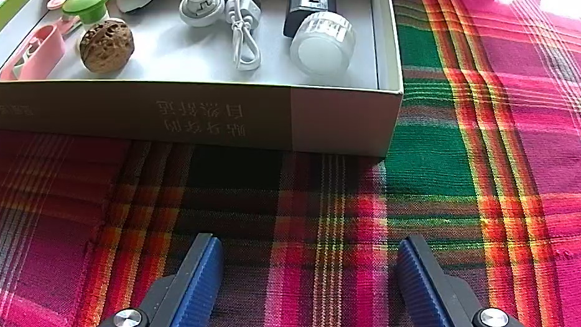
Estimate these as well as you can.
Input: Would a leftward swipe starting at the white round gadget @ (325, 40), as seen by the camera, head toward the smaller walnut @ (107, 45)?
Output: yes
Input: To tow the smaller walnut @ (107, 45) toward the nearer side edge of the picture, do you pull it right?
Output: no
